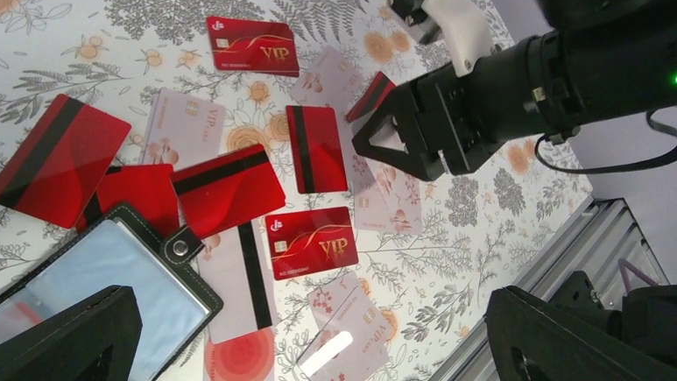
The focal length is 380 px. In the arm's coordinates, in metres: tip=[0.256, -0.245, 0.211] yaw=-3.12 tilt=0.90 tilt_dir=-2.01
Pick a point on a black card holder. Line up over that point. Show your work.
Black card holder: pixel (165, 249)
Going straight down, the gripper lands at: (175, 304)
Gap right in the picture ≈ -0.014 m
Gap up in the picture ≈ 0.033 m
Picture right, in the arm's axes = (cos(yaw), sin(yaw)) = (cos(-3.12), sin(-3.12)) = (-1.000, -0.022)
Picture up, in the arm's axes = (-sin(yaw), cos(yaw)) = (0.022, -1.000)
Move = gap right · picture right + gap up · picture up = -0.014 · (-1.000, -0.022) + 0.033 · (0.022, -1.000) = (0.015, -0.033) m
Target = tip + move = (0.256, -0.245) + (0.015, -0.033) = (0.271, -0.278) m
Distance to move = √(0.015² + (-0.033)²) = 0.036 m
Already lined up (within 0.02 m)? 0.036 ≥ 0.02, so no
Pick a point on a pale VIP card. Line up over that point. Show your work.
Pale VIP card: pixel (186, 122)
Going straight down, the gripper lands at: (175, 304)
Gap right in the picture ≈ -0.005 m (measured parallel to the ground, though from here the point appears right of the landing spot)
Gap up in the picture ≈ 0.139 m
Picture right, in the arm's axes = (cos(yaw), sin(yaw)) = (cos(-3.12), sin(-3.12)) = (-1.000, -0.022)
Picture up, in the arm's axes = (-sin(yaw), cos(yaw)) = (0.022, -1.000)
Move = gap right · picture right + gap up · picture up = -0.005 · (-1.000, -0.022) + 0.139 · (0.022, -1.000) = (0.008, -0.139) m
Target = tip + move = (0.256, -0.245) + (0.008, -0.139) = (0.264, -0.384) m
Distance to move = √(0.008² + (-0.139)²) = 0.139 m
Already lined up (within 0.02 m)? 0.139 ≥ 0.02, so no
